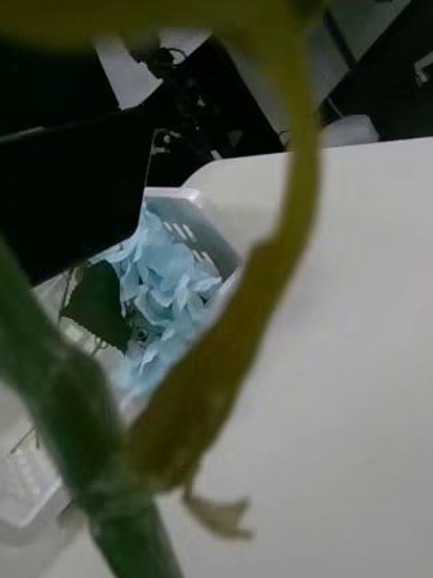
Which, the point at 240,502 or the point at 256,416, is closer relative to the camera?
the point at 240,502

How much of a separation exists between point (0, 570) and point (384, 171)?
1.853ft

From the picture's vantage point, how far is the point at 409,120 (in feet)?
6.92

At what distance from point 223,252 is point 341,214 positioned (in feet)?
0.43

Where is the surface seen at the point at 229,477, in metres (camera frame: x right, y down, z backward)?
(0.010, 0.147, -0.407)

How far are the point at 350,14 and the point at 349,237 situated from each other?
8.458ft

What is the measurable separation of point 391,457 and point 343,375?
8.8 cm

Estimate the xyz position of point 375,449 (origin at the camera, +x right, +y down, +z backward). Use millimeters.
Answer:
(105, 106, -342)

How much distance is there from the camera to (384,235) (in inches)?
19.59

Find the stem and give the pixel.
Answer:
(134,537)

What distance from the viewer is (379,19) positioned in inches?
108.95

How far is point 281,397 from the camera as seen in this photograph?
433 mm

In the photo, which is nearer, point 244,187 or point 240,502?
point 240,502

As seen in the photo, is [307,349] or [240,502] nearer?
[240,502]

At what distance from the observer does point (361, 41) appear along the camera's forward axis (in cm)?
276.1

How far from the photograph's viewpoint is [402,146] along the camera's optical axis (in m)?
0.59

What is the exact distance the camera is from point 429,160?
0.54m

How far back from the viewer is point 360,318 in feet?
1.44
